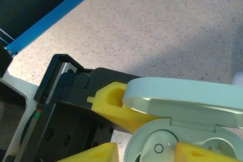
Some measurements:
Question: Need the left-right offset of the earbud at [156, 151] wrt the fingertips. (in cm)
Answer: 0.5 centimeters right

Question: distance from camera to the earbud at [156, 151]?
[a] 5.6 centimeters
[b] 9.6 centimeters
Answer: [b]

